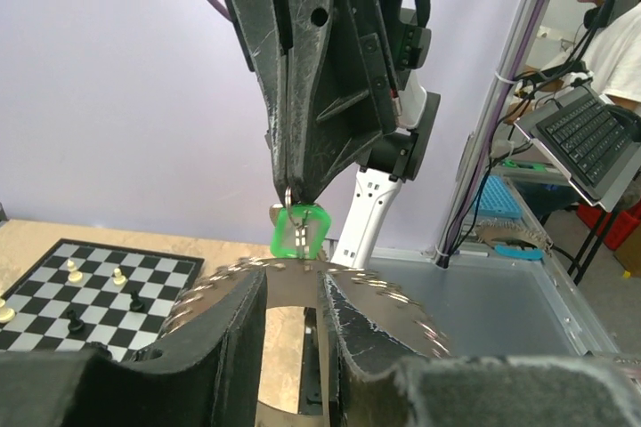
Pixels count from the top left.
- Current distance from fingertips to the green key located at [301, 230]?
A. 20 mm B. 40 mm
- A
